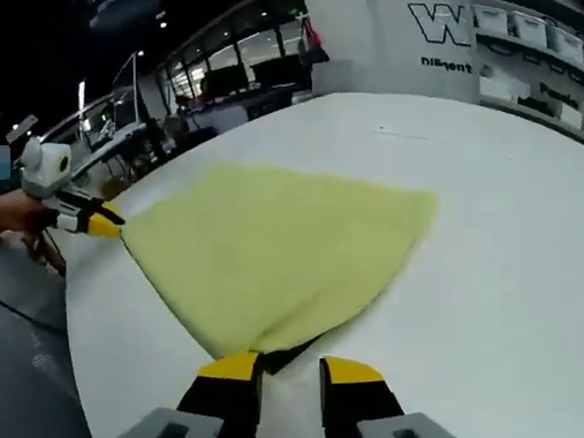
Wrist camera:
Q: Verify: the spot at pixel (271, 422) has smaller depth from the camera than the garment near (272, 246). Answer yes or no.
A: yes
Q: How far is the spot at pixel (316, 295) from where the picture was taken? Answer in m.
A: ~0.147 meters
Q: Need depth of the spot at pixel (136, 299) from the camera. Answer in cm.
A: ~18.6 centimeters
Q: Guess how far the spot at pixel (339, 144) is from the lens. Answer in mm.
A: ~394 millimeters
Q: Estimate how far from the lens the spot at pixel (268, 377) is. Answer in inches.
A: ~4.4 inches
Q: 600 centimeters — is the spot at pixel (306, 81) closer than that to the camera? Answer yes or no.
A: yes
